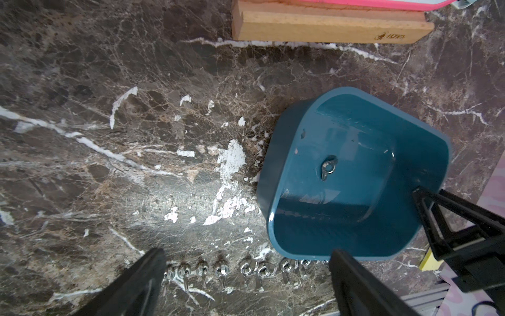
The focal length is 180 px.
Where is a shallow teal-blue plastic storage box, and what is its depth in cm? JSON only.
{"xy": [355, 212], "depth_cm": 28.9}
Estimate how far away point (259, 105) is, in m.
0.198
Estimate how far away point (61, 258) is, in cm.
17.6
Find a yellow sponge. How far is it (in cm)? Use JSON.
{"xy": [428, 265], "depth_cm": 42.4}
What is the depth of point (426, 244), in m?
0.407
